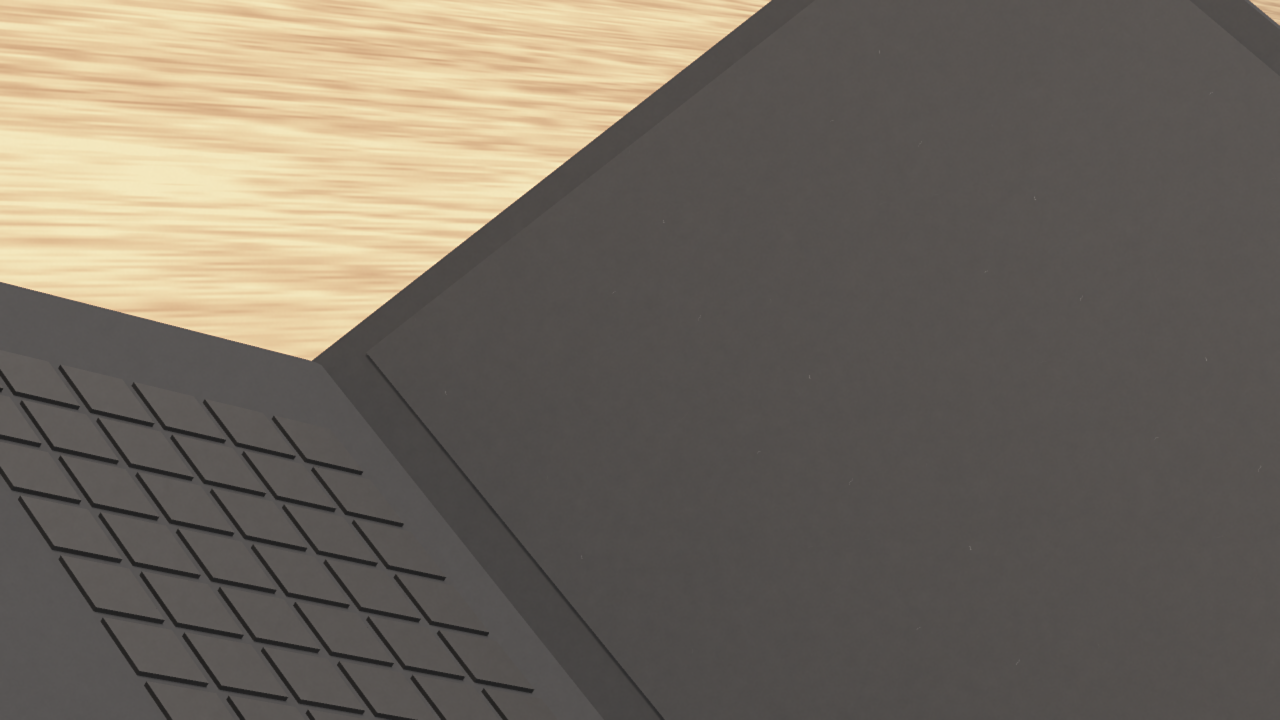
Between the spot at pixel [388, 256] and the spot at pixel [422, 255], how far is it in m? Leave out the unit.
0.017
In this picture, how far from the camera is the spot at pixel [1241, 142] in m? Leave out the unit.
0.827
From the viewpoint of this shot, is the spot at pixel [766, 226] under 0.5 metres away?
nope
